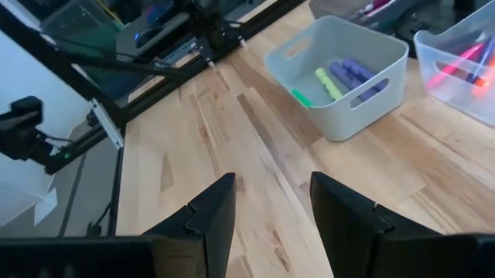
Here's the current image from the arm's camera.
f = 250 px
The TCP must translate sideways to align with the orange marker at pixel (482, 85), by 22.5 centimeters right.
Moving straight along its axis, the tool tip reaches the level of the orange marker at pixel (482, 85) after 16.2 centimeters.
